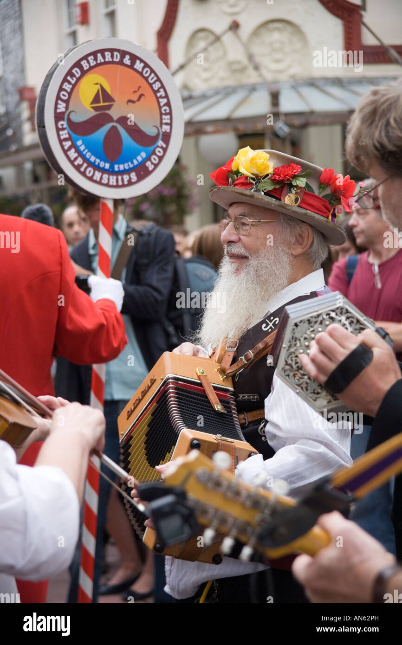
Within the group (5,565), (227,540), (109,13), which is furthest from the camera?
(109,13)

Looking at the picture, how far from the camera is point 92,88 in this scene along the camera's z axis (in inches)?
123

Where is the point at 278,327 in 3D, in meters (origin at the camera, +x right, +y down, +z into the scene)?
(0.21, 0.01, 1.82)

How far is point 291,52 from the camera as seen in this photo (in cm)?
967

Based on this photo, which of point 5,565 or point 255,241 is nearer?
point 5,565

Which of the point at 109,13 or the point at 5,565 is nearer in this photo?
the point at 5,565

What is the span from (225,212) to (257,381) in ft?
2.81

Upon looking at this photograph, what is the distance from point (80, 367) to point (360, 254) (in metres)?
2.06

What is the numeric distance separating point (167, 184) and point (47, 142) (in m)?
7.66

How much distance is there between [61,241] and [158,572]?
2.26 meters

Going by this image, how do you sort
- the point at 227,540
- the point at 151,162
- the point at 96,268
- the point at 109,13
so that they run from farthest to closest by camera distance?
1. the point at 109,13
2. the point at 96,268
3. the point at 151,162
4. the point at 227,540

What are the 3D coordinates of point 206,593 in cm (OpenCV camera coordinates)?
(2, 97, 242)

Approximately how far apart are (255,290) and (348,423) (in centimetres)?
68

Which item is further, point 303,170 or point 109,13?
point 109,13

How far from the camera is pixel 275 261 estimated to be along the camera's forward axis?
2.54 m

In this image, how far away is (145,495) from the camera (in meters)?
1.35

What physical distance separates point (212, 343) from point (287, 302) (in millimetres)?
391

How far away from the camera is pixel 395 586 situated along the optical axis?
124 cm

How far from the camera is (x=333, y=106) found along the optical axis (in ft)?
29.6

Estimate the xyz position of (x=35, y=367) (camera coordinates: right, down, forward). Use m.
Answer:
(-0.67, 0.18, 2.76)

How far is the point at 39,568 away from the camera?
4.74ft

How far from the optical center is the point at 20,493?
1.40 metres
